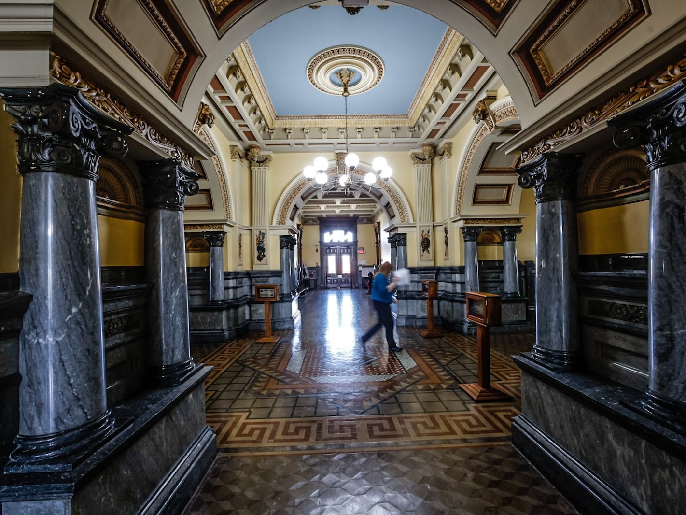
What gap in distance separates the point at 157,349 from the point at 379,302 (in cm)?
366

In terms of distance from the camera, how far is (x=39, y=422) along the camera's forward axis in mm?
1530

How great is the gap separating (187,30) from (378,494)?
12.1 feet

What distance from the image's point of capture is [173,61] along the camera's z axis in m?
2.52

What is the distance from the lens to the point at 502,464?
8.55ft

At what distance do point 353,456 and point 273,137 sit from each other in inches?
274

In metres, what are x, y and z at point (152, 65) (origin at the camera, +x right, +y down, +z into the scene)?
(-1.39, -1.40, 2.33)

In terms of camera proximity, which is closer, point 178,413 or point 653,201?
point 653,201

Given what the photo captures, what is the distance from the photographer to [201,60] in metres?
2.66

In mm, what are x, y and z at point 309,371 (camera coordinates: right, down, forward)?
(-522, 1759, 4939)

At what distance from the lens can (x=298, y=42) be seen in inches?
186

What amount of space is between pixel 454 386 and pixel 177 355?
339cm

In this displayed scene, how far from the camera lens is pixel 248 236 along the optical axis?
8160 millimetres

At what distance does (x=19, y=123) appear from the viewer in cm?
156

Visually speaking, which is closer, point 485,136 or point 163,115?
point 163,115

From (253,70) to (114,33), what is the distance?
152 inches

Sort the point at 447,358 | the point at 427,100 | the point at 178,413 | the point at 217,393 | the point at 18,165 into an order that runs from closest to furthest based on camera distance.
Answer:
1. the point at 18,165
2. the point at 178,413
3. the point at 217,393
4. the point at 447,358
5. the point at 427,100

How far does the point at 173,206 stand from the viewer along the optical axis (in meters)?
2.71

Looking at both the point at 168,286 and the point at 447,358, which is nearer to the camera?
the point at 168,286

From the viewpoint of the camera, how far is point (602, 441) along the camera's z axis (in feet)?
6.76

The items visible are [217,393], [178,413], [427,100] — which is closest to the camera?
[178,413]

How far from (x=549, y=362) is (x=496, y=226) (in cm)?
527

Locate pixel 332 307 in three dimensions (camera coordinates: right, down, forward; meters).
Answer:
(-0.37, 1.84, 11.74)
